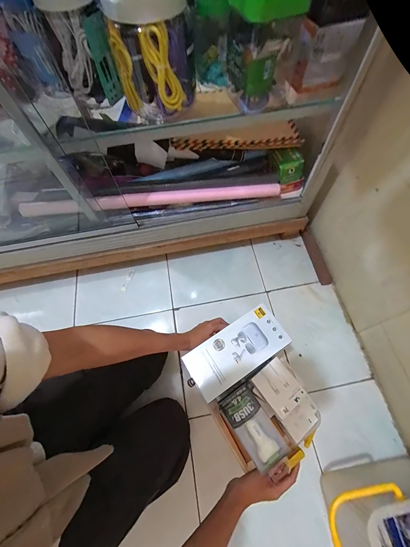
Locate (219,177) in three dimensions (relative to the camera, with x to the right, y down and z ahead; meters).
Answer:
(0.039, -0.258, 0.639)

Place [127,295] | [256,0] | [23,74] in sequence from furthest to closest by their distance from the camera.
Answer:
[127,295] > [23,74] > [256,0]

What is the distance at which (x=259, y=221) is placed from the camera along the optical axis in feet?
2.300

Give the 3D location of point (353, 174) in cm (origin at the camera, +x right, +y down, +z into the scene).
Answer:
(35.9, -23.8, 55.8)

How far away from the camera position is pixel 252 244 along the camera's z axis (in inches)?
31.94

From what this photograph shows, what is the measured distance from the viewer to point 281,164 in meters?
0.611

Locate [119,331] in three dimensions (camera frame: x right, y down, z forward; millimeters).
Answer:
(-139, 96, 389)

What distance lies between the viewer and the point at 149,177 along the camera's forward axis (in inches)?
24.92

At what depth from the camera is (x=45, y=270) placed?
0.701 m

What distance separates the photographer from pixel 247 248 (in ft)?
2.671

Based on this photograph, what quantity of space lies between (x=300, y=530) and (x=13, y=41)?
3.872 feet

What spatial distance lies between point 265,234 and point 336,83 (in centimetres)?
39.2

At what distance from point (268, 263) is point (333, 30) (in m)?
0.544

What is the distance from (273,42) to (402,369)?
2.349 feet

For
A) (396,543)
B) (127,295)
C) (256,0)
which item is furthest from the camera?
(127,295)

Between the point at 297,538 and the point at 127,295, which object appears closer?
the point at 297,538

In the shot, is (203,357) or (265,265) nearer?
(203,357)

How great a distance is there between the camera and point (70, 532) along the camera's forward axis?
0.360m

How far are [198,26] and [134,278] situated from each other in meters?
0.631

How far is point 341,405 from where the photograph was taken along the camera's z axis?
1.956ft

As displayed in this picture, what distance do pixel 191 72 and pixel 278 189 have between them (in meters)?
0.337

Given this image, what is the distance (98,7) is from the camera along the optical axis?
0.391 m

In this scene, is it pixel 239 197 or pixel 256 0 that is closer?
pixel 256 0
